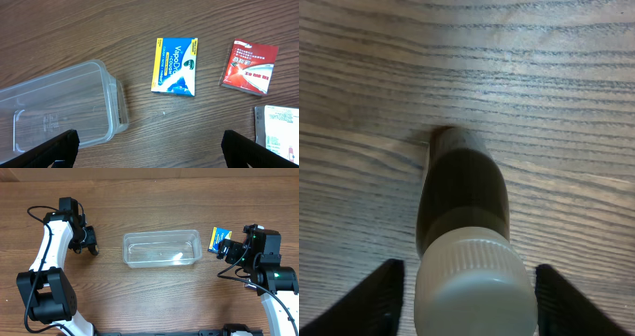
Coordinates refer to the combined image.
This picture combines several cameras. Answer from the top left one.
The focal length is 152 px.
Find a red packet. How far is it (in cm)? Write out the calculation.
Location: (249, 66)
Edge pixels: (242, 91), (254, 43)
Span in the image = sqrt((254 - 242)**2 + (91 - 43)**2) = 49 px
Physical span ~ 8.7 cm
Depth = focal length * physical span / span in the image = 152 * 8.7 / 49 = 27.0 cm
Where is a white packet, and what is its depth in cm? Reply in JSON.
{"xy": [278, 130], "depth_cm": 22.2}
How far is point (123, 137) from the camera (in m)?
0.310
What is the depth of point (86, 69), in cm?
27.3
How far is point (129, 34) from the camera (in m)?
0.361
